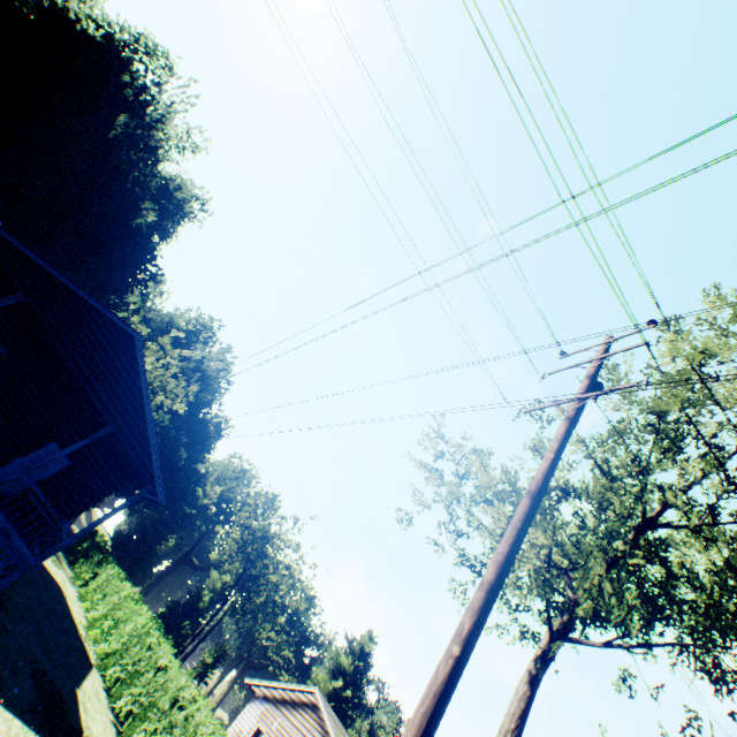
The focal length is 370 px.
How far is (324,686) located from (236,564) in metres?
28.3

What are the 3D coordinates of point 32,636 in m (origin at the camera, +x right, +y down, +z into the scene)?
(-10.04, 8.01, 11.02)

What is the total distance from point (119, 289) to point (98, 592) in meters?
42.6

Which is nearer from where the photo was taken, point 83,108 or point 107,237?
point 83,108

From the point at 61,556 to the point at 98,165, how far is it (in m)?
36.0

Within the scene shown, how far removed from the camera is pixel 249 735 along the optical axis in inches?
893

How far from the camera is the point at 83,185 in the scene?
38500 millimetres

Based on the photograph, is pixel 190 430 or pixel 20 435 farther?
pixel 190 430

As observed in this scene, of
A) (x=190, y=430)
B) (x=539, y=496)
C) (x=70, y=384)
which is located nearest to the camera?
(x=539, y=496)

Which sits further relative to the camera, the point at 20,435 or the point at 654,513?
the point at 20,435

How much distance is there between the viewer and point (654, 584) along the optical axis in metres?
14.8

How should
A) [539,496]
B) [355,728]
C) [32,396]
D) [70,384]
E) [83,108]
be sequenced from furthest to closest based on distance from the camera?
[355,728]
[83,108]
[32,396]
[70,384]
[539,496]

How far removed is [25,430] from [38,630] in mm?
7432

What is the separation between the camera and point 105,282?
5103cm

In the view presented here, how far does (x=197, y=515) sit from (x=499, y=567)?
87576mm

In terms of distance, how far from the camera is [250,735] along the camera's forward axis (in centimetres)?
2264

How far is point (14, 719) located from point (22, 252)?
12.4 m

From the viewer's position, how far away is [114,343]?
43.3 ft

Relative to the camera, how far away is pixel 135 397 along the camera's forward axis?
13305 mm

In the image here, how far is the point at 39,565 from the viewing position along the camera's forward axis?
1092 centimetres

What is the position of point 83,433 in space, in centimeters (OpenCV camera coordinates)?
(-1245, 284, 1609)

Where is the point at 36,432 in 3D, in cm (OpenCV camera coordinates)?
(-1363, 262, 1512)

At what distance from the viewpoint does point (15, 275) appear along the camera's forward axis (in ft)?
38.7
